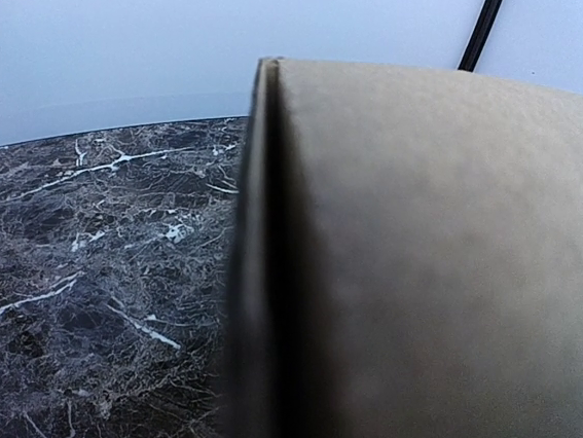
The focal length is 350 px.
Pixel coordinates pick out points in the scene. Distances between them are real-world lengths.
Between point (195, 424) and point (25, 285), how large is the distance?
22.4cm

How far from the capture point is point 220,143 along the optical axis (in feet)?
1.743

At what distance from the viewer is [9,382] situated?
218 mm

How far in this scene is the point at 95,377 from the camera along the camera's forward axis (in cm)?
25.1

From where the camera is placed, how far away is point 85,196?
1.288 feet

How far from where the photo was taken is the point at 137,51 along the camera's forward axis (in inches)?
18.30

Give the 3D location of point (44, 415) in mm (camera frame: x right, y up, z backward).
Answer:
(-203, -167, -211)

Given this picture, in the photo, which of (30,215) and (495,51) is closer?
(30,215)

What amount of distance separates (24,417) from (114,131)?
43.5 centimetres

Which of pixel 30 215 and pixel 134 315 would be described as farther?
pixel 30 215

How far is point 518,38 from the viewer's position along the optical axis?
0.648m

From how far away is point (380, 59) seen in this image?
0.681m

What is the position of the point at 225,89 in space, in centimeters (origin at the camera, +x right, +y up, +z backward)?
(-11.4, 22.6, -58.4)

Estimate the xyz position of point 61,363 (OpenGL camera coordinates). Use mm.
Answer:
(-203, -130, -249)

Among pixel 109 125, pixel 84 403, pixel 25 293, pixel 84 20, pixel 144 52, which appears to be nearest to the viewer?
pixel 84 403

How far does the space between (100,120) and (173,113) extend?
12.7cm

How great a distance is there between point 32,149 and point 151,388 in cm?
41.0

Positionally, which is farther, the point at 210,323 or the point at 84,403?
the point at 210,323

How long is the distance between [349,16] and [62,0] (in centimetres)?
49.1

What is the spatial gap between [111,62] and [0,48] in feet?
0.600

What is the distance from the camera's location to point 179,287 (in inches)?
13.39

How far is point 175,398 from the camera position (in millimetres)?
260

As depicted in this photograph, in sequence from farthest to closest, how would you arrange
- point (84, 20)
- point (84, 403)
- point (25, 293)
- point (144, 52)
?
point (144, 52) → point (84, 20) → point (25, 293) → point (84, 403)
